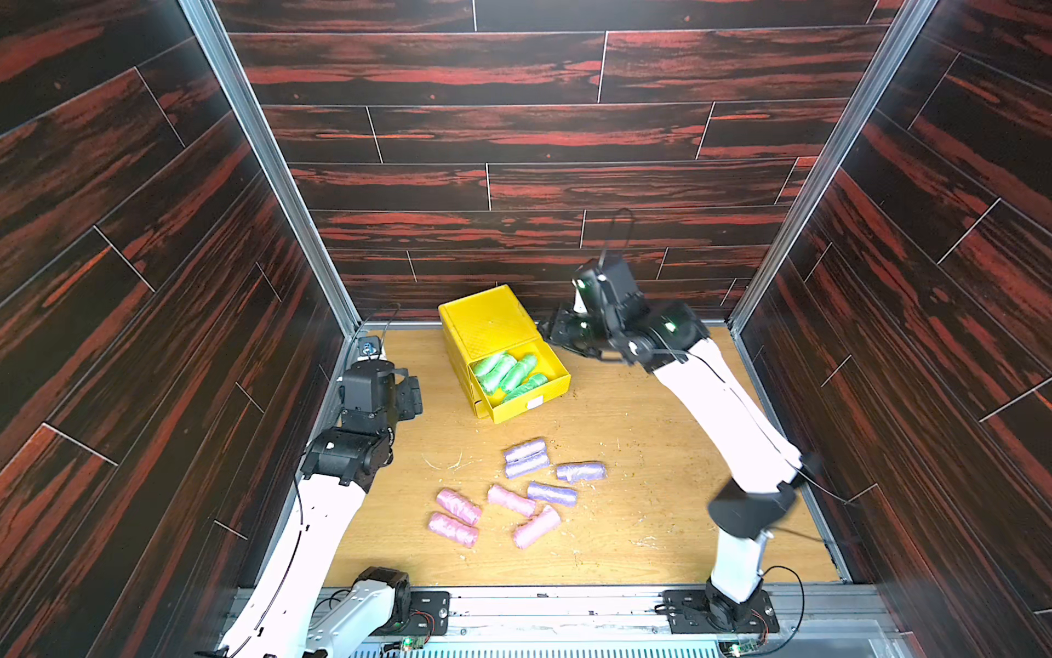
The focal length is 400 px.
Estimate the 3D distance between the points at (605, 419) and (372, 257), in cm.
74.6
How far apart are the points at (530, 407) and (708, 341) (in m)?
0.447
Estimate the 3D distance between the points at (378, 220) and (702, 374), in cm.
85.0
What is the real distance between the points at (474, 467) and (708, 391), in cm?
62.7
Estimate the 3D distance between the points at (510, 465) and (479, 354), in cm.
26.2
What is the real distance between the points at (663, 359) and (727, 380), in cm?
8.1
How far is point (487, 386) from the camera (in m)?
0.862
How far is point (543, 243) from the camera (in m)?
1.031
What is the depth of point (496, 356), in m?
0.907
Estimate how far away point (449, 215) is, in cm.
96.7
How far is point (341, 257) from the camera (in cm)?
108.3
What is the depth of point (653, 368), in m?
0.488
